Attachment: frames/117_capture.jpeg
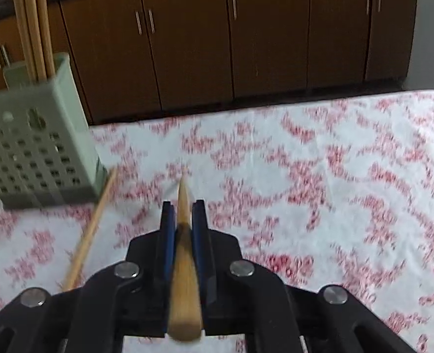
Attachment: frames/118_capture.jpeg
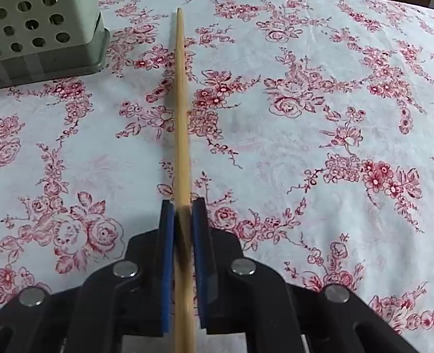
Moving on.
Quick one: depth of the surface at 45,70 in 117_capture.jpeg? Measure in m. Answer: 0.189 metres.
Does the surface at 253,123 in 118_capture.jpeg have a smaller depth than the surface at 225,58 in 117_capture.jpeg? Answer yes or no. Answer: Yes.
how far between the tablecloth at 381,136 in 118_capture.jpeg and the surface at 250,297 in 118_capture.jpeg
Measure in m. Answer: 0.138 metres.
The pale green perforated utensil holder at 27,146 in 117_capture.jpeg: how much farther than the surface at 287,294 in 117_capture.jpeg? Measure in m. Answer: 0.158 metres.
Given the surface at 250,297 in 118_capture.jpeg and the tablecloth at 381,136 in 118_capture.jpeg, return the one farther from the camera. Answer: The tablecloth at 381,136 in 118_capture.jpeg.
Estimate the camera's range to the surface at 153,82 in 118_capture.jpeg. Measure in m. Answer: 0.178 metres.
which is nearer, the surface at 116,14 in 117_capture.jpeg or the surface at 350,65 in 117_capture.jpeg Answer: The surface at 116,14 in 117_capture.jpeg.
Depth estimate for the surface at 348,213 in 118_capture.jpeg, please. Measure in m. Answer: 0.134 metres.
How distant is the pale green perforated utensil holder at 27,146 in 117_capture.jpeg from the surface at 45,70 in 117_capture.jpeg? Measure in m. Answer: 0.081 metres.
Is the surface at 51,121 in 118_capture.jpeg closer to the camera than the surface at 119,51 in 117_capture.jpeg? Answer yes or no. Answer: Yes.
